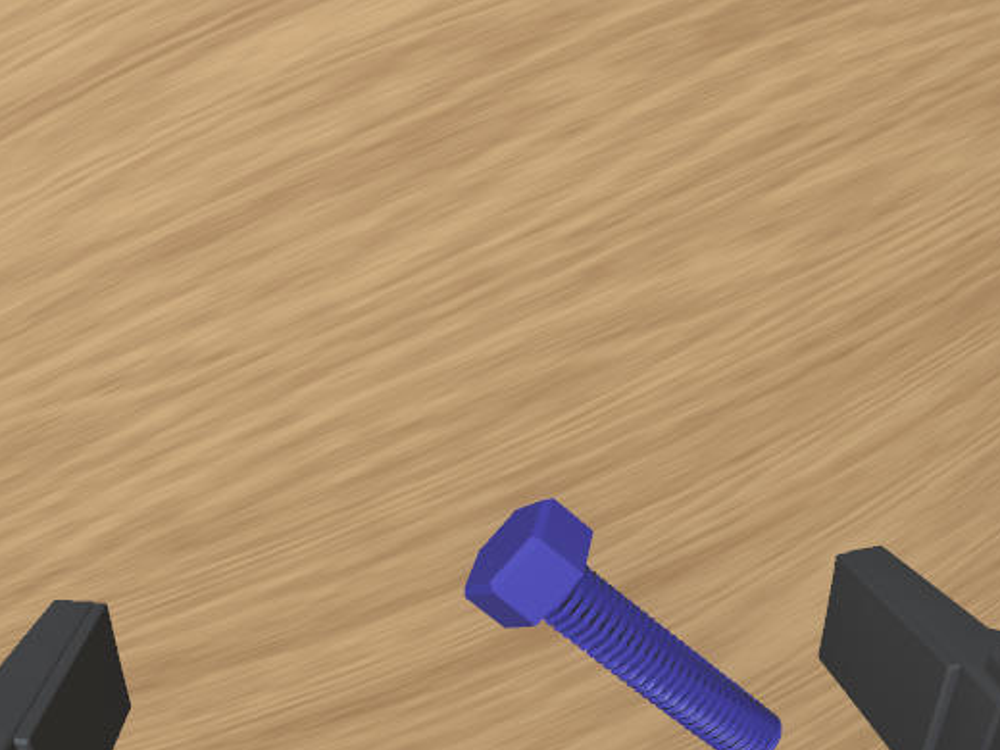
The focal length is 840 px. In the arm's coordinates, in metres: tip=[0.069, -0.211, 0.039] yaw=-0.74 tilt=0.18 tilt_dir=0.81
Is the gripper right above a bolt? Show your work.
Bolt: pixel (612, 629)
Spot straight below the gripper: (470, 591)
Offset right in the picture ≈ 0.022 m
Offset up in the picture ≈ -0.003 m
Picture right, in the arm's axes = (cos(yaw), sin(yaw)) = (cos(-0.74), sin(-0.74)) = (0.738, -0.674)
Picture up, in the arm's axes = (-sin(yaw), cos(yaw)) = (0.674, 0.738)
Move = offset right × picture right + offset up × picture up = 0.022 × (0.738, -0.674) + (-0.003) × (0.674, 0.738) = (0.014, -0.017) m
Goal = tip + move = (0.069, -0.211) + (0.014, -0.017) = (0.083, -0.228) m
Distance to move = √(0.014² + (-0.017)²) = 0.022 m
Lined up (within 0.02 m)? 0.022 ≥ 0.02, so no
